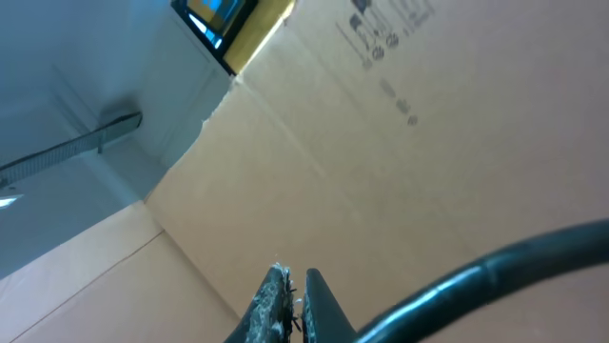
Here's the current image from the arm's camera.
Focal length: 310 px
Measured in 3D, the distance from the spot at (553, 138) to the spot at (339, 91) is twenty-eight centimetres.
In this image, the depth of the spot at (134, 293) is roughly ninety-six centimetres.
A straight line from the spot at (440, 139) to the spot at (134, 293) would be ninety-nine centimetres long.
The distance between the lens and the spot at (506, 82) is thirty-six centimetres.
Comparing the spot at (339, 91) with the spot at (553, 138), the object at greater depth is the spot at (339, 91).
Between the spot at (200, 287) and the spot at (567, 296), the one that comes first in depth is the spot at (567, 296).
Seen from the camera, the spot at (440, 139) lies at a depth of forty-three centimetres.
